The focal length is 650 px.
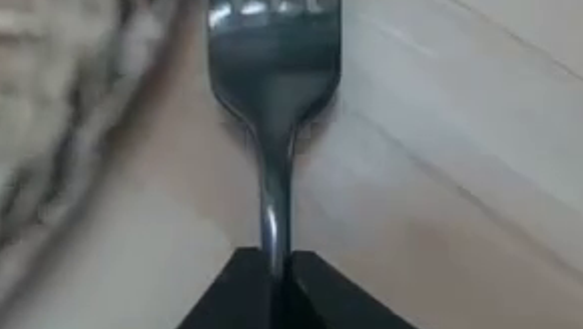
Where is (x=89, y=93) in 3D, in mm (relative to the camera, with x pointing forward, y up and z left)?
(126, 14, 41)

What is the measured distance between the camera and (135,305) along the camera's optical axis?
122 millimetres

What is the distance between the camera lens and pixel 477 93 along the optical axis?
0.13 meters

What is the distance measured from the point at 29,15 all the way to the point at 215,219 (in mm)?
61

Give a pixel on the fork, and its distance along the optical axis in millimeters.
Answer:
(273, 25), 127 millimeters

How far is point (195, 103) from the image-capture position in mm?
132

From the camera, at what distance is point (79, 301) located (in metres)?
0.12

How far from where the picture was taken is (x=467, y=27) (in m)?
0.13

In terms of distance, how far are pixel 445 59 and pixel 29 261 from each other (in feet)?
0.30

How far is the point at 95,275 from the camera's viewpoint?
0.404 ft

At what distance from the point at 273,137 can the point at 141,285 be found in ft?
0.13

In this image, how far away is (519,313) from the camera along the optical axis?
0.387 ft

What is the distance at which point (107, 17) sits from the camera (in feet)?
0.43

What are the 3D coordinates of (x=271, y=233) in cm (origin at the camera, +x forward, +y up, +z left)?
(11.8, -1.3, 0.4)

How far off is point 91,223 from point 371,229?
5.5 centimetres
